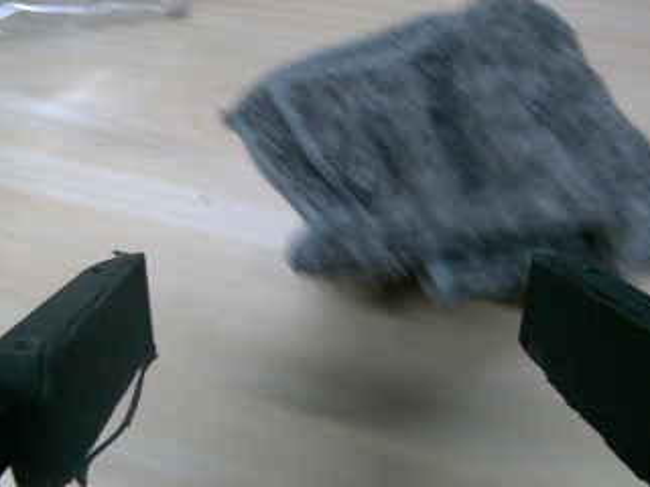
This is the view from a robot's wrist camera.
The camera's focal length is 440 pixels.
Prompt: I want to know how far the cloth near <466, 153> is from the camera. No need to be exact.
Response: Around 15 cm

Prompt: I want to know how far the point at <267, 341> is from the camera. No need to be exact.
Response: Around 15 cm

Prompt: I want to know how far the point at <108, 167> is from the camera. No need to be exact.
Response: Around 18 cm

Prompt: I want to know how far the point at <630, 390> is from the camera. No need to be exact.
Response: Around 7 cm

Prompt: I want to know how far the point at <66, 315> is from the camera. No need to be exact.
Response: Around 7 cm

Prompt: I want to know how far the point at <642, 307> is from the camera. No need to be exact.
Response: Around 7 cm

